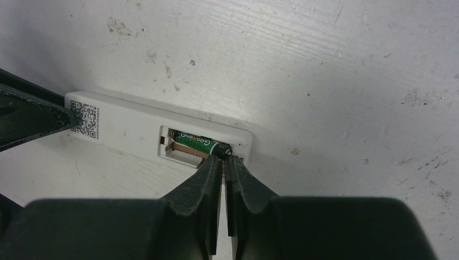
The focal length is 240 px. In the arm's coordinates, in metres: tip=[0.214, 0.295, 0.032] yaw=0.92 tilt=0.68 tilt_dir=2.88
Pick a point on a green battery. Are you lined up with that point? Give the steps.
Green battery: at (203, 143)
Spot straight below the gripper: (225, 156)
Offset right in the picture ≈ -0.016 m
Offset up in the picture ≈ 0.006 m
Picture right, in the arm's axes = (cos(yaw), sin(yaw)) = (cos(0.92), sin(0.92)) = (0.606, 0.796)
Picture up, in the arm's axes = (-sin(yaw), cos(yaw)) = (-0.796, 0.606)
Move = offset right * picture right + offset up * picture up = -0.016 * (0.606, 0.796) + 0.006 * (-0.796, 0.606) = (-0.014, -0.009) m
Target = tip + move = (0.214, 0.295) + (-0.014, -0.009) = (0.200, 0.286) m
Distance to move = sqrt((-0.014)^2 + (-0.009)^2) = 0.017 m
Lined up (within 0.02 m)? 0.017 < 0.02, so yes
